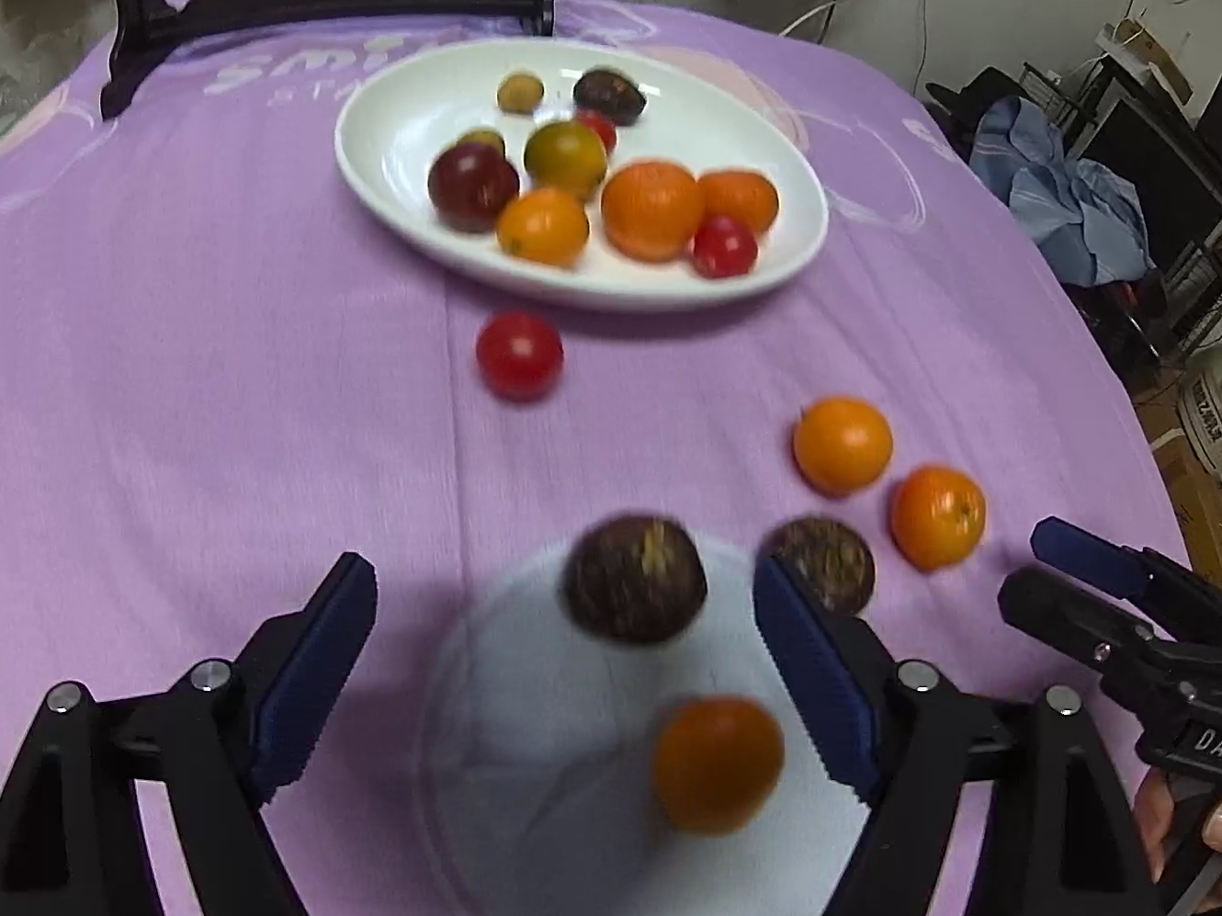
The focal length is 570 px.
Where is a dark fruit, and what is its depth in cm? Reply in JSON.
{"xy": [635, 582], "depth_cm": 15.2}
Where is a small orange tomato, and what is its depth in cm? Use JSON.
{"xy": [936, 516], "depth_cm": 17.6}
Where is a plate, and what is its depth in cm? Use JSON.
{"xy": [431, 97], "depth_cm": 28.7}
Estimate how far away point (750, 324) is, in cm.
24.5
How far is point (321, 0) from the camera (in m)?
0.322
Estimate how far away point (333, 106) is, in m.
0.285
